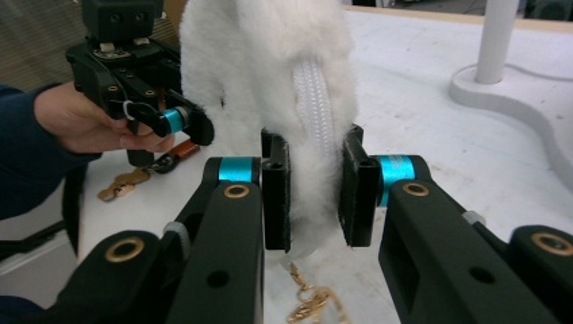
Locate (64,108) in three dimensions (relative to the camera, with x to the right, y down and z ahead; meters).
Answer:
(-0.182, -0.044, 0.240)

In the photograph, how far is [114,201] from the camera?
292 mm

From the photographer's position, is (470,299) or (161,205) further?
(161,205)

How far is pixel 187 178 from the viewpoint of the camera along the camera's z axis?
11.33 inches

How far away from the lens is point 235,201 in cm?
6.9

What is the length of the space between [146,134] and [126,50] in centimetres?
6.9

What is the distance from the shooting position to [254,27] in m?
0.10

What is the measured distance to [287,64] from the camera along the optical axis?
0.331 feet

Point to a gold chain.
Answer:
[307, 301]

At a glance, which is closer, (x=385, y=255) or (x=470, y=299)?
(x=470, y=299)

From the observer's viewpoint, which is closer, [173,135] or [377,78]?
[173,135]

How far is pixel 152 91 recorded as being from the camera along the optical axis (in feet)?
0.61

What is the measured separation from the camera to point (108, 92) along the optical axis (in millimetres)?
179

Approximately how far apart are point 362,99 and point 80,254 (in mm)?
302

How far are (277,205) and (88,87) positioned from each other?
180 mm

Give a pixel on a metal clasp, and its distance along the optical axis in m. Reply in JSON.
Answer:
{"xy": [153, 168], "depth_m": 0.306}

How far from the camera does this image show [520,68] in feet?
0.85

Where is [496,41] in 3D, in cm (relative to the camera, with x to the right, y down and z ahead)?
(16.6, -9.5, 23.0)

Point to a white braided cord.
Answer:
(311,101)

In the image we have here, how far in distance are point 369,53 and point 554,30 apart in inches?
7.55
